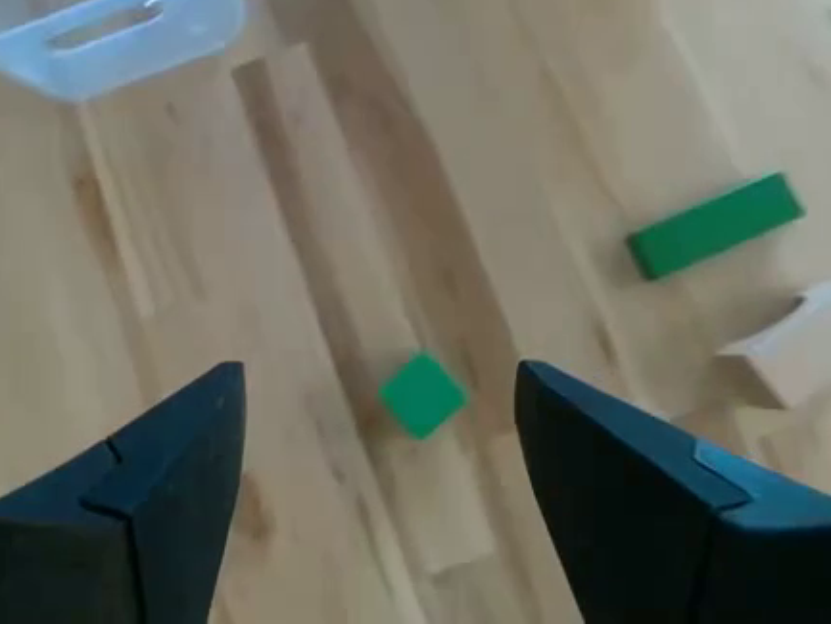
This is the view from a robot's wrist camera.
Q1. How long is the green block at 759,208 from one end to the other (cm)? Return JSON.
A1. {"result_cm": 7.9}

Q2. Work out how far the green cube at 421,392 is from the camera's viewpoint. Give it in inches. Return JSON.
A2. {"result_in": 11.0}

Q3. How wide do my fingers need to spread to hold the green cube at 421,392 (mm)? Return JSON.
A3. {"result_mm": 31}

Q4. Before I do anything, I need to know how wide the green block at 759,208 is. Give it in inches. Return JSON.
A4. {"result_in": 1.0}

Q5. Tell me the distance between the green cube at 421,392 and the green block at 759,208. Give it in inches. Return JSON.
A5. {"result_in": 7.2}

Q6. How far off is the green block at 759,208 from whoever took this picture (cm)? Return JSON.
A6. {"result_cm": 29.2}

